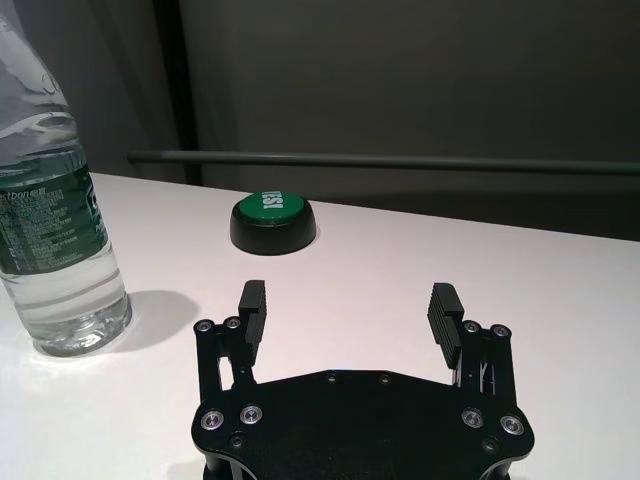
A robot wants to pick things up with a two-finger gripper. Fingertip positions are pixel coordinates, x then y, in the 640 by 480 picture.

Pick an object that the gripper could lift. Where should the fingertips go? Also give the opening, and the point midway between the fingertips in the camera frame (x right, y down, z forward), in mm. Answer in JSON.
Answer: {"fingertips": [[226, 234], [321, 227]], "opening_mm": 90, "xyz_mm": [-45, -13, 375]}

